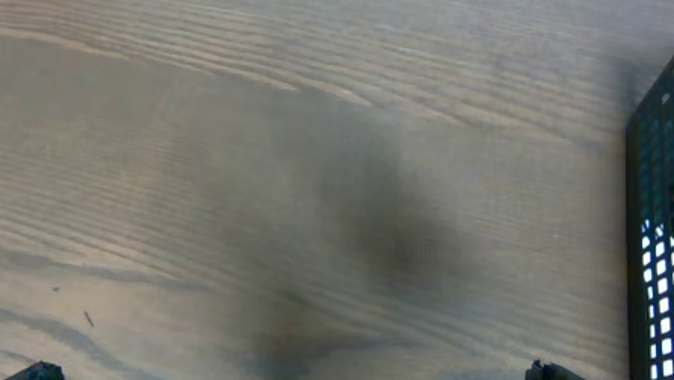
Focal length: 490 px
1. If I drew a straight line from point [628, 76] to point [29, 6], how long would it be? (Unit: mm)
542 millimeters.
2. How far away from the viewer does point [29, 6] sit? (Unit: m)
0.447 meters.
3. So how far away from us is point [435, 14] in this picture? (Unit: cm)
46.6 centimeters.
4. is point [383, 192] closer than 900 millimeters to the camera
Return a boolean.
True
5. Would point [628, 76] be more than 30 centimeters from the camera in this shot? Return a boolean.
True
